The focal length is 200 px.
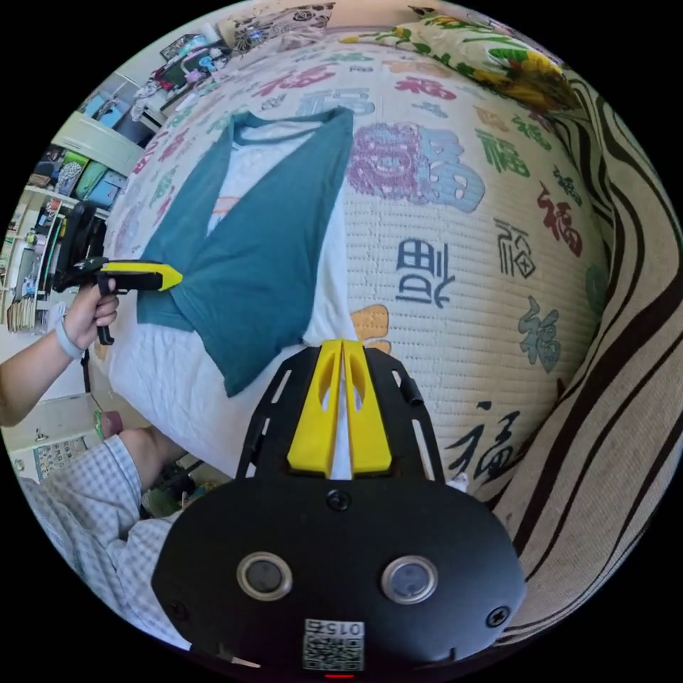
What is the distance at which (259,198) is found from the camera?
0.218 meters

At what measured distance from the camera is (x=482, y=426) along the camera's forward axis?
0.197 metres

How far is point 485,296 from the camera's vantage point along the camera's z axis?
0.189 metres

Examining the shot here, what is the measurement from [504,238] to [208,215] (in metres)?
0.430

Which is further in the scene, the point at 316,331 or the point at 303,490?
the point at 316,331

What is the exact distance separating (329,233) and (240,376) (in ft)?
0.676

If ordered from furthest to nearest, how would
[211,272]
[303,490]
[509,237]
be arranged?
[211,272]
[509,237]
[303,490]

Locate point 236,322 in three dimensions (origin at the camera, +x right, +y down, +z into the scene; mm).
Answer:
(-136, -33, 235)

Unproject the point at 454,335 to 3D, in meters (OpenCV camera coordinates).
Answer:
(0.121, -0.014, 0.197)

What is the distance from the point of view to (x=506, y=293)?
18.6 centimetres

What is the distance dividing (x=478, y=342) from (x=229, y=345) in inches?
11.93

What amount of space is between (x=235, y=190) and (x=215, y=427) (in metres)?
0.365

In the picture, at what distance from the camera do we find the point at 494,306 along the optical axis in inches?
7.42

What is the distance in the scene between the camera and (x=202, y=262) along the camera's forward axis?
0.794 ft

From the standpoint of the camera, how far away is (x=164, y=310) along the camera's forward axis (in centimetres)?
25.3

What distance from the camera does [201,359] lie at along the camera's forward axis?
0.818 ft

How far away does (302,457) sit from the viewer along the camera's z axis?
61 mm

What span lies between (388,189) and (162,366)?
1.433 ft

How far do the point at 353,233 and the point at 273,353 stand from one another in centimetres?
16.5

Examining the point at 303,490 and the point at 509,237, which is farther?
the point at 509,237

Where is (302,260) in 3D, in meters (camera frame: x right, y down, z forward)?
(-0.046, -0.101, 0.216)

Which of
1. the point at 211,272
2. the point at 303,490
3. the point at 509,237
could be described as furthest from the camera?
the point at 211,272
